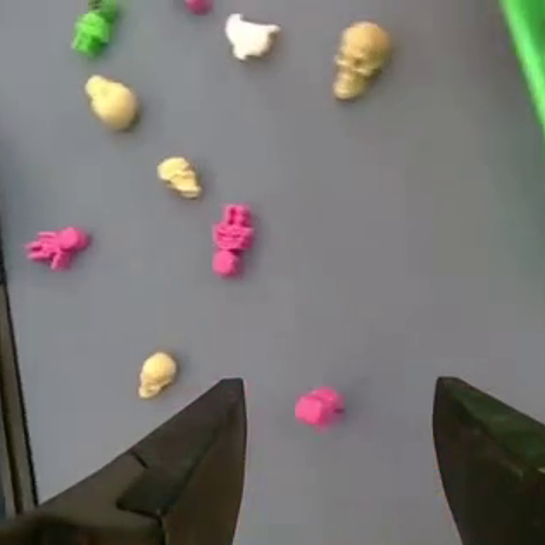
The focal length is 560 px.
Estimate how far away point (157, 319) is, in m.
0.290
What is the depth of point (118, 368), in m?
0.296
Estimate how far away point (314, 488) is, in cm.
25.4
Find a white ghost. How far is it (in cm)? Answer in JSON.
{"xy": [250, 35], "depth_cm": 27.5}
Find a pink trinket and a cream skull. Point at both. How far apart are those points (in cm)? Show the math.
Pink trinket: at (319, 406), depth ≈ 22.4 cm
Cream skull: at (366, 40), depth ≈ 24.6 cm
Gap in the image plane ≈ 15.9 cm
Depth gap = 24.6 − 22.4 = 2.2 cm
Straight-line distance = √(gap in the image plane² + depth gap²) = √(15.9² + 2.2²) = 16.1 cm
